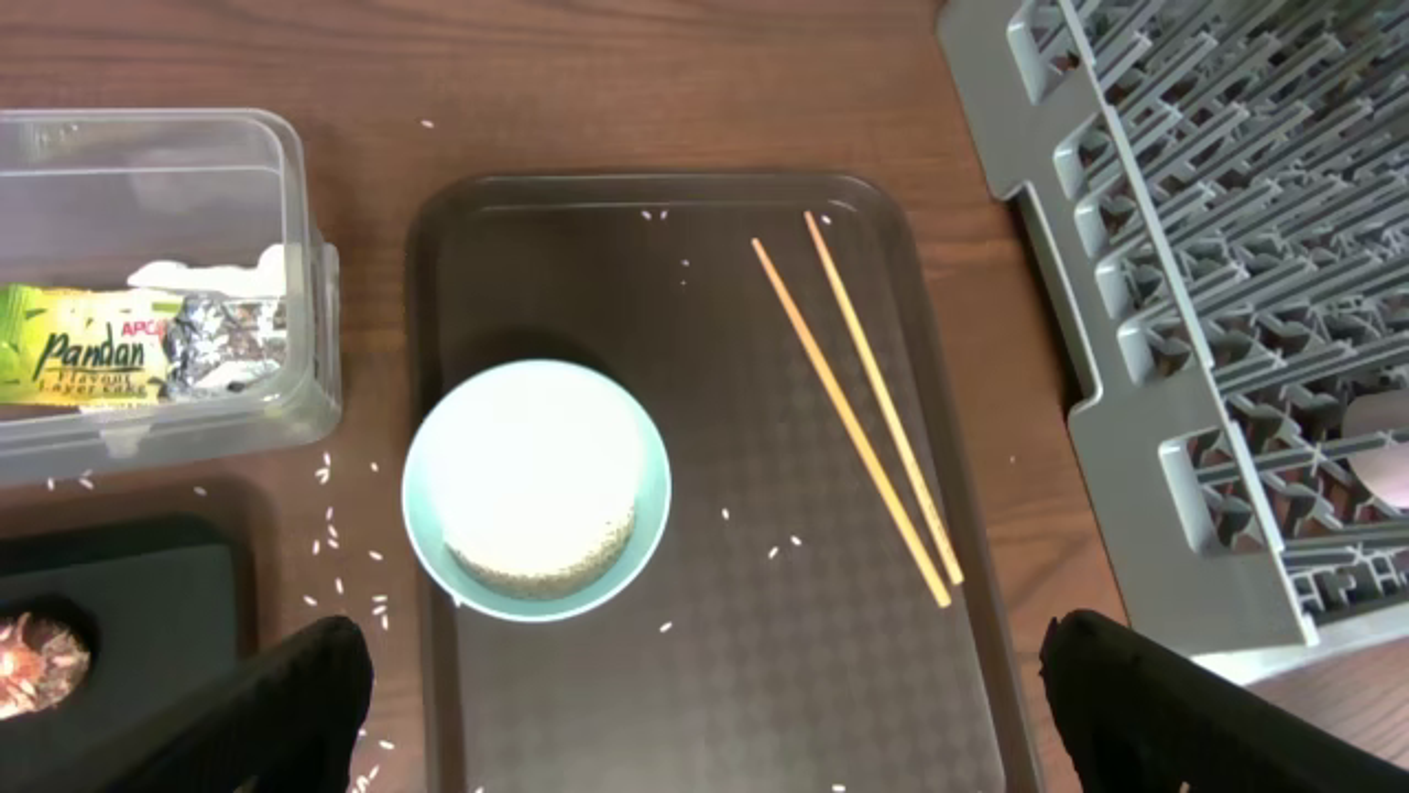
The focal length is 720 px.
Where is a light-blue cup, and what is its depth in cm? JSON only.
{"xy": [538, 490], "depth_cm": 35.7}
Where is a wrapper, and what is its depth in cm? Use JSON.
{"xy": [122, 349], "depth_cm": 32.6}
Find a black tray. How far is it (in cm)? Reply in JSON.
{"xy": [135, 595], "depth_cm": 31.8}
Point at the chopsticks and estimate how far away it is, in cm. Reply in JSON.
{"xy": [850, 421], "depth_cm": 41.8}
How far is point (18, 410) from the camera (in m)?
0.31
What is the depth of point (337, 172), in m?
0.40
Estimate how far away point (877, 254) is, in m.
0.46
